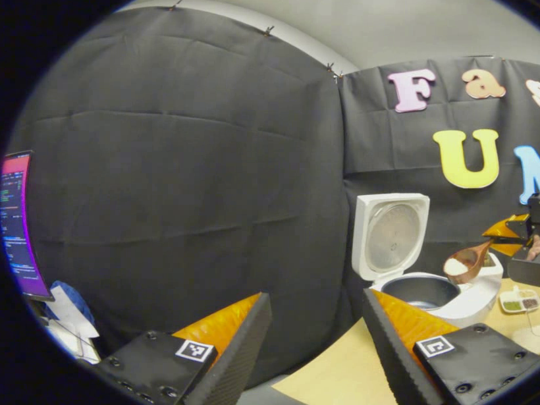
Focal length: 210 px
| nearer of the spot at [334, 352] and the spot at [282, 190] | the spot at [334, 352] |
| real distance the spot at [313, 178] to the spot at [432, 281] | 74.6 cm |
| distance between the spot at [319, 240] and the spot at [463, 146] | 91.3 cm |
